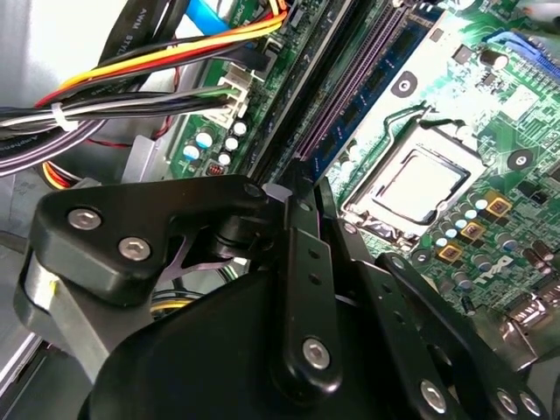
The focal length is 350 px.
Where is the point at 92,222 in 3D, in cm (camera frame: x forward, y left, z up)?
(7.5, 4.0, -0.3)

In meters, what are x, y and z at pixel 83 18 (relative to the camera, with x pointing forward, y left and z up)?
(0.160, 0.091, 0.088)

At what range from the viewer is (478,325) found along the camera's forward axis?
23.2cm

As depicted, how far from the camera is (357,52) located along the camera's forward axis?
14.6 cm

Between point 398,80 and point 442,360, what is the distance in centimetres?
11.6

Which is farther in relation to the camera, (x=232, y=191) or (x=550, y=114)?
(x=550, y=114)

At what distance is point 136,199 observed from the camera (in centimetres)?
8.7

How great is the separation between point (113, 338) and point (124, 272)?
0.013m

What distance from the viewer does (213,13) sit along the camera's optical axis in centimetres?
11.1

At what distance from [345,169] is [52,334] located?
0.139 meters

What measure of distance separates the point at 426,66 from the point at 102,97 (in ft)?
0.428

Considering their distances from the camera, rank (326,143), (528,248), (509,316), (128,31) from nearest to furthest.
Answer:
(128,31)
(326,143)
(528,248)
(509,316)

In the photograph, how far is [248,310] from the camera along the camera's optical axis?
0.079 meters

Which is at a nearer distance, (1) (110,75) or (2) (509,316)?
(1) (110,75)

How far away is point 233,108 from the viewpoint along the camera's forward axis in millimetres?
140

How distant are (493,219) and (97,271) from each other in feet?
0.656

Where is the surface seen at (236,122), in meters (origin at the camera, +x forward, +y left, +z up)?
(0.156, 0.019, 0.038)

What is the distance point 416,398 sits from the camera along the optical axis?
66 mm

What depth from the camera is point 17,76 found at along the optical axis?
176mm

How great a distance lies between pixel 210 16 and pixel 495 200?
162mm

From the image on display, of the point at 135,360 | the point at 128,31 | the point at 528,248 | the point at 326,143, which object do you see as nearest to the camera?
the point at 135,360

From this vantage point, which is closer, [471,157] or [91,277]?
[91,277]

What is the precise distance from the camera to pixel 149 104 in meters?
0.116
